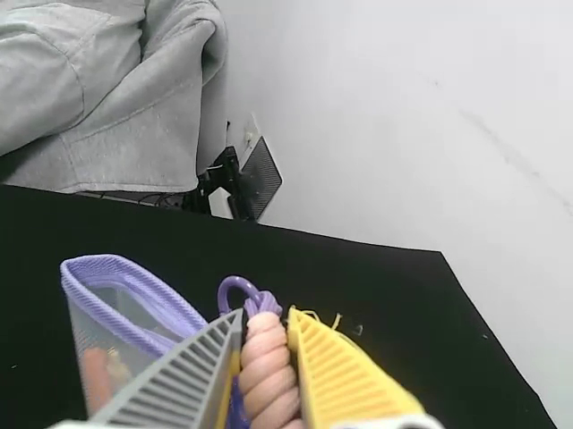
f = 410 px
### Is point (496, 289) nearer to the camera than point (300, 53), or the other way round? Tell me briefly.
Point (496, 289), it seems.

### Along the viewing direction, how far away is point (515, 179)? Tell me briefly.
Looks like 69.0 cm.

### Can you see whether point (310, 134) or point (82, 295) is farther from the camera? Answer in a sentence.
Point (310, 134) is further.

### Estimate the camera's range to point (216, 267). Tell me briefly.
Around 52.4 cm.

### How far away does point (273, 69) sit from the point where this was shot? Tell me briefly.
Somewhere near 135.2 cm.

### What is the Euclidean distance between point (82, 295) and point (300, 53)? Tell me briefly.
119.4 cm

